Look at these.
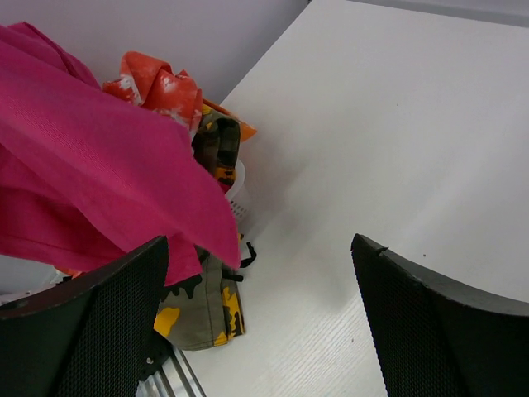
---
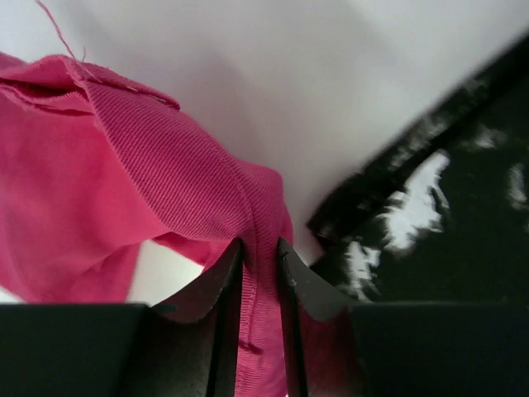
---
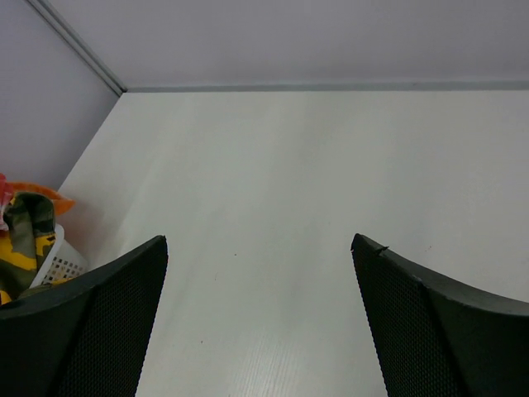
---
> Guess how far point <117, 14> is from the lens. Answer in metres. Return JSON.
{"answer_m": 0.687}
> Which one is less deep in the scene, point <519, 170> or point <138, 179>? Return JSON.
{"answer": "point <519, 170>"}
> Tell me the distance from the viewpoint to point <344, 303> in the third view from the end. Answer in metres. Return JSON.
{"answer_m": 0.419}
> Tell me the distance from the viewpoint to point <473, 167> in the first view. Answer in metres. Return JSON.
{"answer_m": 0.411}
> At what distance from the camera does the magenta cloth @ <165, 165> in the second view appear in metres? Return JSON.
{"answer_m": 0.134}
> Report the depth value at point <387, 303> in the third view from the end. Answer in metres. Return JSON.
{"answer_m": 0.109}
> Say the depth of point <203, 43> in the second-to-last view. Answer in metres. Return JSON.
{"answer_m": 0.300}
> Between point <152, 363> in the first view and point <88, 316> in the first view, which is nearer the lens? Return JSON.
{"answer": "point <88, 316> in the first view"}
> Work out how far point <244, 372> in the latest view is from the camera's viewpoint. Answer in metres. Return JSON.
{"answer_m": 0.427}
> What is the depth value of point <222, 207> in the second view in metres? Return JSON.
{"answer_m": 0.138}
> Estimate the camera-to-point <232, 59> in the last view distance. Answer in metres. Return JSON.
{"answer_m": 0.684}
